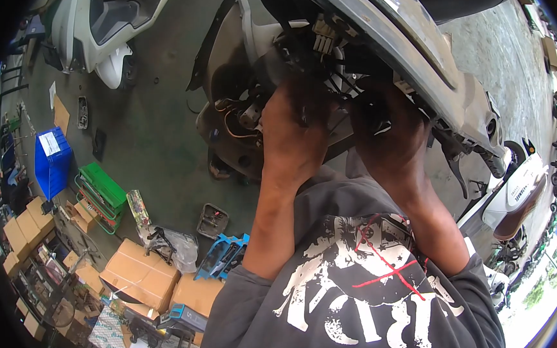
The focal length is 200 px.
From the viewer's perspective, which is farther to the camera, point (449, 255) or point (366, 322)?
point (449, 255)

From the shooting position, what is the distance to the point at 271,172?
0.221 m

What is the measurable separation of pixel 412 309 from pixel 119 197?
5.841 feet

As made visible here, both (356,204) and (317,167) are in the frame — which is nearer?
(317,167)

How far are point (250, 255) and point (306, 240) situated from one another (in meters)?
0.108

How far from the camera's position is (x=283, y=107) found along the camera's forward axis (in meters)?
0.194

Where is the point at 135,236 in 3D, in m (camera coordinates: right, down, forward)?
(-1.283, 0.554, 1.377)

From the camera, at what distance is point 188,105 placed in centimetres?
111.0

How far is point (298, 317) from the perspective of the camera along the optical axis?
0.186 meters

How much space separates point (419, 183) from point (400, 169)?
43mm

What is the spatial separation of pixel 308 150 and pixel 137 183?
1598 millimetres

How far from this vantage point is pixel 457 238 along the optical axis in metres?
0.192

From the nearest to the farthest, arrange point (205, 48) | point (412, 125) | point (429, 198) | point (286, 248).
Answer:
point (412, 125), point (429, 198), point (286, 248), point (205, 48)

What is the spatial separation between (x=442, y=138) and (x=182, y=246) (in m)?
1.526

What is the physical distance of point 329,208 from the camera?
1.289ft

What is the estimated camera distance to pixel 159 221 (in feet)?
4.527

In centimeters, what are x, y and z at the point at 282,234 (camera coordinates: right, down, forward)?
(0.5, 8.4, 27.0)

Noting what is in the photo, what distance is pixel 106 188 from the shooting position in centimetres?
119.3

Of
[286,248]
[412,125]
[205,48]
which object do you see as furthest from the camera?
[205,48]

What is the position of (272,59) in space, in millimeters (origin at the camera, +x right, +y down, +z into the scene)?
(-9, -159, 244)

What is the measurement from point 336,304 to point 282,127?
0.207m

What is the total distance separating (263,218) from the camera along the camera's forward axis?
0.249 m
